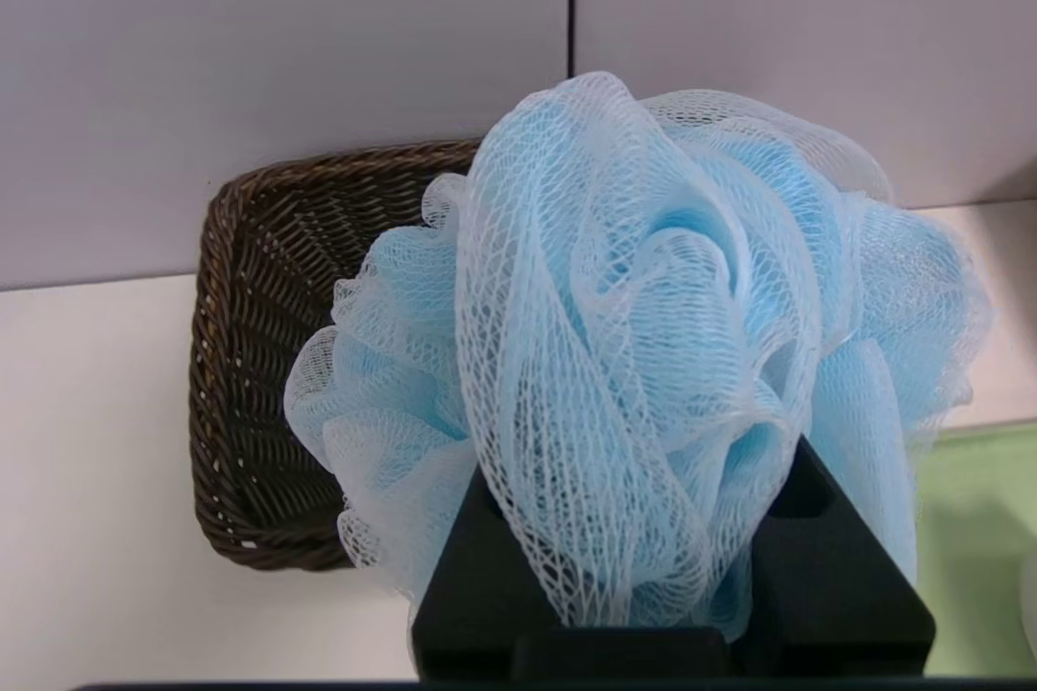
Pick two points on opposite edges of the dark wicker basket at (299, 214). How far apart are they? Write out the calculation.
Real span ~ 19.9 cm
Edge pixels: (226, 556), (350, 153)
Span in the image = sqrt((350 - 226)**2 + (556 - 153)**2) = 422 px
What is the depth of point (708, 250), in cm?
11.3
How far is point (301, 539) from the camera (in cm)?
24.8
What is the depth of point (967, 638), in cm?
32.8
